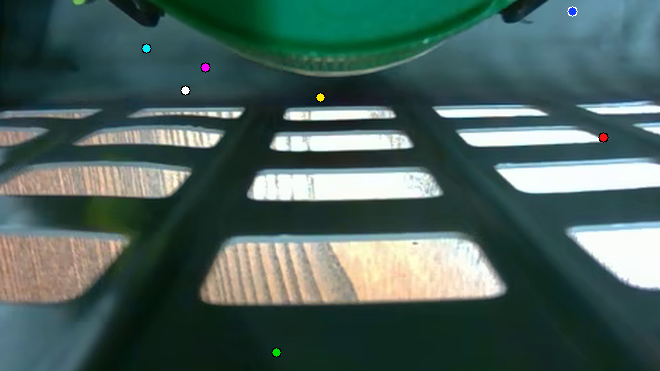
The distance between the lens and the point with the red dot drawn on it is 8.4 cm.
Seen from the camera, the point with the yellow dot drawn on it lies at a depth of 12.5 cm.
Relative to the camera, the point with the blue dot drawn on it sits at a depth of 12.6 cm.
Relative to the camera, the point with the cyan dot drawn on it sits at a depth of 12.6 cm.
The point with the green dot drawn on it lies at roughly 3.5 cm from the camera.
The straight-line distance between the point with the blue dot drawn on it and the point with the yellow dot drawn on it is 7.5 cm.
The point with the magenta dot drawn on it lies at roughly 12.7 cm from the camera.
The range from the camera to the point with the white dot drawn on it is 12.6 cm.
